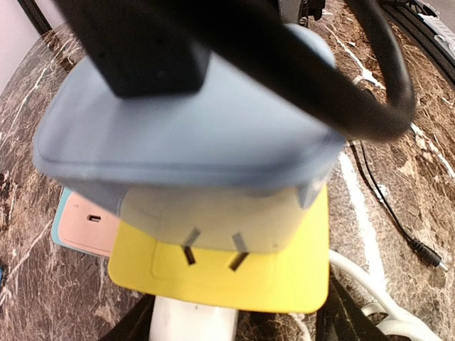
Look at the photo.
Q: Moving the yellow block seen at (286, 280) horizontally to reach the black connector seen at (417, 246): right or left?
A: Right
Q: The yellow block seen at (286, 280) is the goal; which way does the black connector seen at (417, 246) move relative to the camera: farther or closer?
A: Closer
